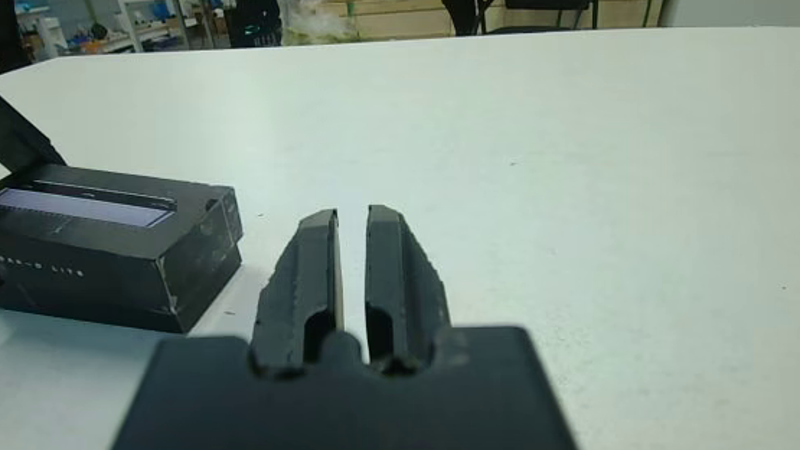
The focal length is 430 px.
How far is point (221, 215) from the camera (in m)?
0.171
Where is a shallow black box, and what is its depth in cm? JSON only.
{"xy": [100, 247], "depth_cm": 15.1}
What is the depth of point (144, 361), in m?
0.156
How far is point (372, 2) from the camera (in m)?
2.492
